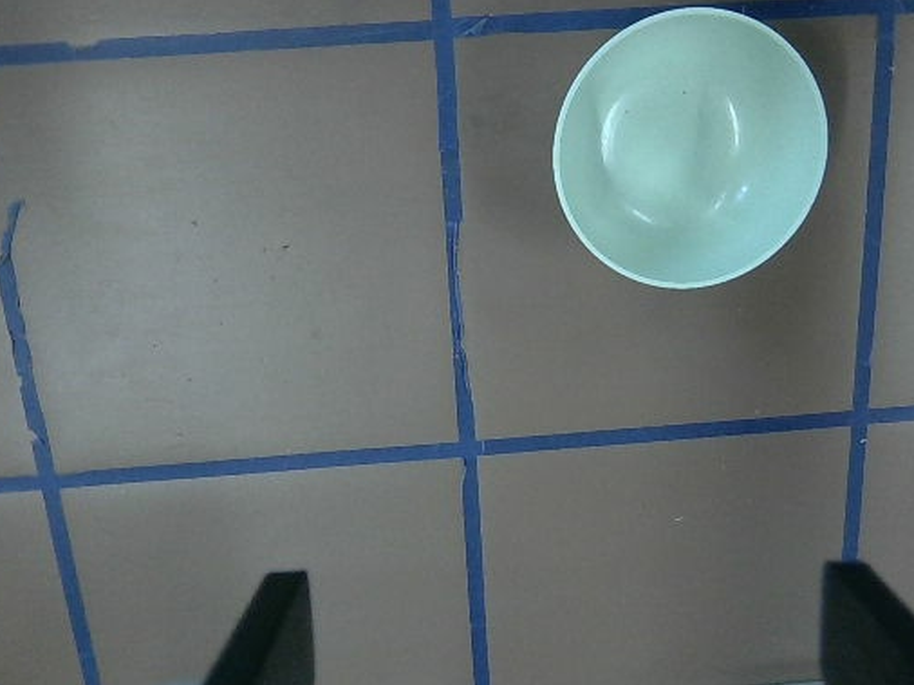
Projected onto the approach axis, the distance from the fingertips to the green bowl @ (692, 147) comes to 31 cm.
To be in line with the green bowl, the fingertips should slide 9 cm right.
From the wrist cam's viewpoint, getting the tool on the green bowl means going up.
